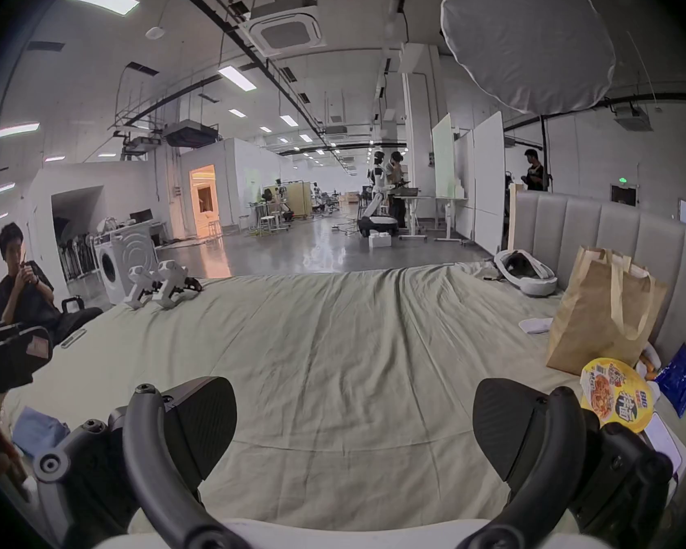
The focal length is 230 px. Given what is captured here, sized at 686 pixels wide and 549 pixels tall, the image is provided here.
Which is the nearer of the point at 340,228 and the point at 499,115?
the point at 499,115

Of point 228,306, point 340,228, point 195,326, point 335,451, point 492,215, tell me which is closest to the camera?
point 335,451

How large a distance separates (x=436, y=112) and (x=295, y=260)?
5.099 m

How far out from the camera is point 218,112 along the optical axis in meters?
5.253

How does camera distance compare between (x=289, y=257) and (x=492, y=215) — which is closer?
(x=492, y=215)

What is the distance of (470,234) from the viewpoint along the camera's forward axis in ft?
10.651

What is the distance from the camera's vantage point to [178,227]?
5.998 m

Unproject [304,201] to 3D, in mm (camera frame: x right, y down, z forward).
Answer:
(-1155, -2153, 6557)

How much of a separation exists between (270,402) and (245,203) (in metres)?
7.108

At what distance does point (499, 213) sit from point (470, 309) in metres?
2.288

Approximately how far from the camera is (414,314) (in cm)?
60.8

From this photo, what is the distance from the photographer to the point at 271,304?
28.92 inches

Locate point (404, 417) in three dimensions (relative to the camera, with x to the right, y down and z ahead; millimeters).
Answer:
(94, 226, 311)

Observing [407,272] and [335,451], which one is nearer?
[335,451]

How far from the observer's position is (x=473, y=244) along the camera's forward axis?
3.277 meters

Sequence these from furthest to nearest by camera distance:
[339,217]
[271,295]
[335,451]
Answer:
[339,217], [271,295], [335,451]

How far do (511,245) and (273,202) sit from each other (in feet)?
19.534

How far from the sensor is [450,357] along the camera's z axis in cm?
42.9

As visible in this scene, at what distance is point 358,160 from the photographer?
641.2 centimetres

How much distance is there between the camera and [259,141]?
6.490 m

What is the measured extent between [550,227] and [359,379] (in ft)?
2.836

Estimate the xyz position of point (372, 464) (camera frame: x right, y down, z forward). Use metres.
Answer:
(0.037, 0.256, 0.242)

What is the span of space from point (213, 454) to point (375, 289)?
739 millimetres
